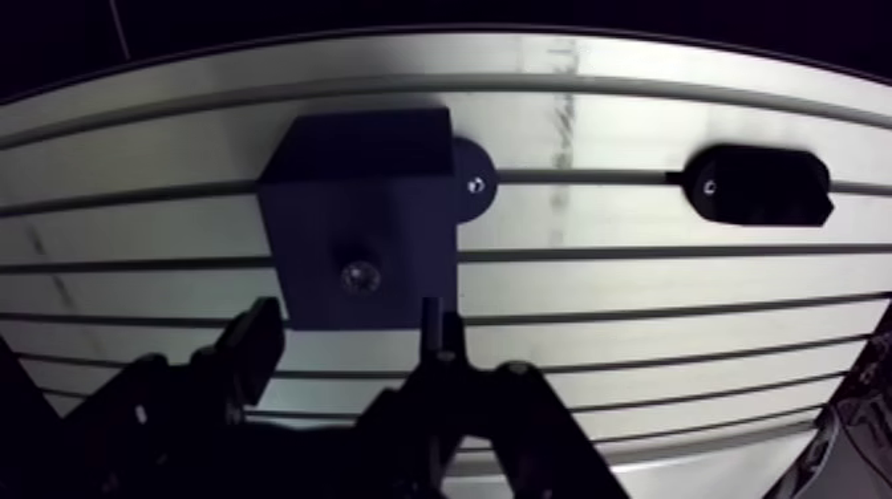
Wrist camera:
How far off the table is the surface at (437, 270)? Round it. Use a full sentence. Relative to the table, the height of the surface at (437, 270) is 7 centimeters.
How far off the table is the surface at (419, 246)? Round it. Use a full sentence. Measured up from the table, the surface at (419, 246) is at 7 centimeters.
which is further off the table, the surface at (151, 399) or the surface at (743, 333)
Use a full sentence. Of the surface at (151, 399) and the surface at (743, 333), the surface at (151, 399) is higher.
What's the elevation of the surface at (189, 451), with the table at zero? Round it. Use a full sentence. Relative to the table, the height of the surface at (189, 451) is 18 centimeters.
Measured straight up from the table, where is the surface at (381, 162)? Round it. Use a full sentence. Relative to the table, the height of the surface at (381, 162) is 6 centimeters.
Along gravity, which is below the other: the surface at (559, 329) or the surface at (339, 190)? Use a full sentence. Of the surface at (559, 329) and the surface at (339, 190), the surface at (559, 329) is lower.
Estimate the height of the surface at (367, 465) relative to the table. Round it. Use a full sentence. Measured up from the table, the surface at (367, 465) is at 18 centimeters.
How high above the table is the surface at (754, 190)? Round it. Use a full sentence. Relative to the table, the height of the surface at (754, 190) is 2 centimeters.
